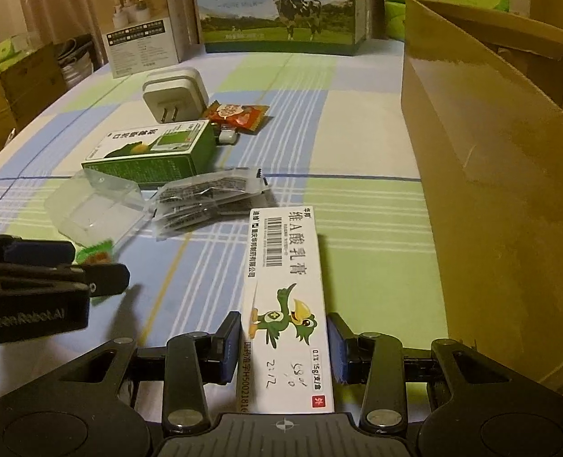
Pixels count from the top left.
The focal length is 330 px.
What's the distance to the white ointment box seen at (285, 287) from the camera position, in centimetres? About 14.3cm from the camera.
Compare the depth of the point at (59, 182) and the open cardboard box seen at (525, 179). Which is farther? The point at (59, 182) is the farther one.
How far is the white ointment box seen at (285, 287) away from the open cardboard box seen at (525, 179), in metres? Best guess: 0.102m.
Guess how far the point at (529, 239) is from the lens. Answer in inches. 3.2in, roughly.
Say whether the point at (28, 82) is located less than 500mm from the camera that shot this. no
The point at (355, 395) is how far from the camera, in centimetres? Estimated at 12.9cm.
